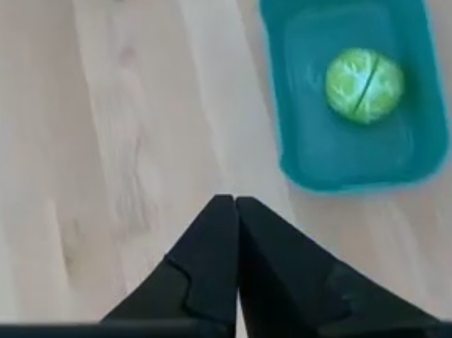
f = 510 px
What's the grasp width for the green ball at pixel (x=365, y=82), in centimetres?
4.9 centimetres
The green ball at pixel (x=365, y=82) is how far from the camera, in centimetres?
33.1 centimetres
